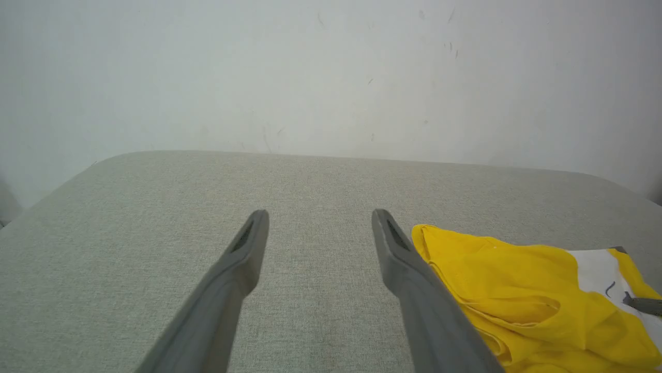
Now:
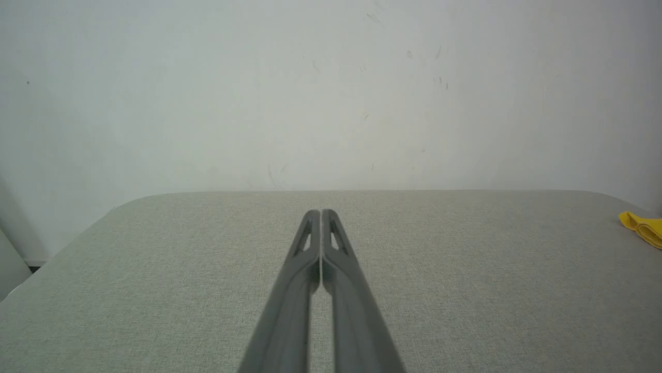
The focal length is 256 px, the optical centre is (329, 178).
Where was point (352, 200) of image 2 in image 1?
[353, 165]
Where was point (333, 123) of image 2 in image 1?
[335, 86]
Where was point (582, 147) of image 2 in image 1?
[581, 130]
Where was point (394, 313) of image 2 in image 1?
hidden
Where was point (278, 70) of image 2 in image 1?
[279, 22]
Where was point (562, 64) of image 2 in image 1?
[574, 41]
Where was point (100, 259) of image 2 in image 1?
[80, 210]
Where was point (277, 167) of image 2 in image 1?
[272, 130]
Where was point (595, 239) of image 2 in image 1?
[596, 214]
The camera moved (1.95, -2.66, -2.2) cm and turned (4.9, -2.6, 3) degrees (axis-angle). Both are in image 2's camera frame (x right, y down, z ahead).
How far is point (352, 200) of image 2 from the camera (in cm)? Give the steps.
Match in image 1: (353, 165)
Lens distortion: small
Corrected for the turn = (353, 165) rotated by (-4.9, 2.6, -3) degrees = (365, 185)
Shift in y = 185 - 200 = -15 px
Pixels from centre = 185 - 178 = 7 px
Depth = (focal length · move down - pixels from centre · move ahead) / shift = (256 · (-2.66) - 7 · (-2.2)) / (-15) = (-680.96 - (-15.4)) / (-15) = -665.56 / (-15) = 44.4 cm
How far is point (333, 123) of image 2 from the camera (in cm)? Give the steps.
Match in image 1: (335, 86)
Lens distortion: small
Corrected for the turn = (335, 86) rotated by (-4.9, 2.6, -3) degrees = (342, 109)
Shift in y = 109 - 123 = -14 px
Pixels from centre = 109 - 178 = -69 px
Depth = (focal length · move down - pixels from centre · move ahead) / shift = (256 · (-2.66) - (-69) · (-2.2)) / (-14) = (-680.96 - 151.8) / (-14) = -832.76 / (-14) = 59.5 cm
